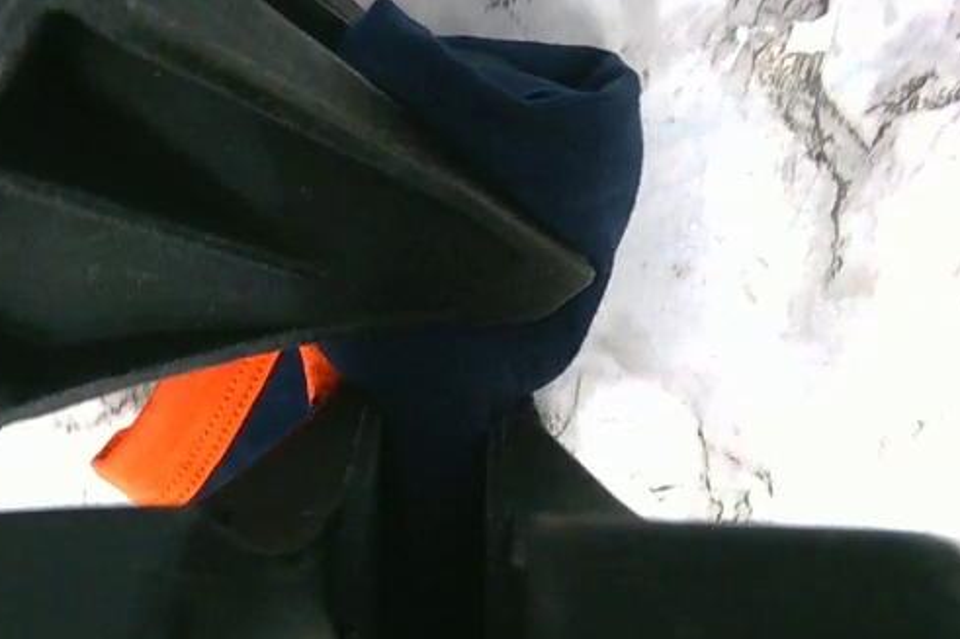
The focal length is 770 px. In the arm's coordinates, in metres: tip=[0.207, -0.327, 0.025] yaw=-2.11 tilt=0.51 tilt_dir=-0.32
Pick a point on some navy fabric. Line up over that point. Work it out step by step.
Navy fabric: pixel (538, 118)
Spot straight below the gripper: (452, 359)
Error right in the picture: about 0.018 m
Error up in the picture: about 0.055 m
Picture right, in the arm's axes = (cos(yaw), sin(yaw)) = (cos(-2.11), sin(-2.11)) = (-0.513, -0.858)
Picture up, in the arm's axes = (-sin(yaw), cos(yaw)) = (0.858, -0.513)
Move = error right * picture right + error up * picture up = 0.018 * (-0.513, -0.858) + 0.055 * (0.858, -0.513) = (0.038, -0.044) m
New position = tip + move = (0.207, -0.327) + (0.038, -0.044) = (0.245, -0.371) m
Length of the move = sqrt(0.038^2 + (-0.044)^2) = 0.058 m
Lined up before the move (within 0.02 m)? 0.058 >= 0.02, so no
